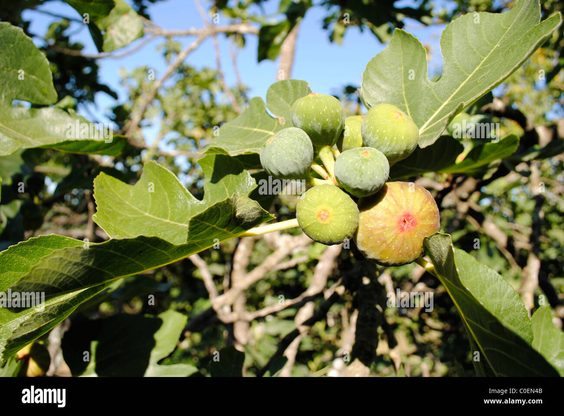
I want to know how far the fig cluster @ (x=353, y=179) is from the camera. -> 10.4 inches
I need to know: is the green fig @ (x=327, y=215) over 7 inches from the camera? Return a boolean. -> true
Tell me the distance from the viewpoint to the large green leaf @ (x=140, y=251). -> 10.5 inches
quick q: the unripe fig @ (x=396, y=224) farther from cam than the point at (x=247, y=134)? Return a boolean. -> false
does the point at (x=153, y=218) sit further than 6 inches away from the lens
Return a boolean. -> true
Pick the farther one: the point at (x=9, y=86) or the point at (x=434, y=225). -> the point at (x=9, y=86)
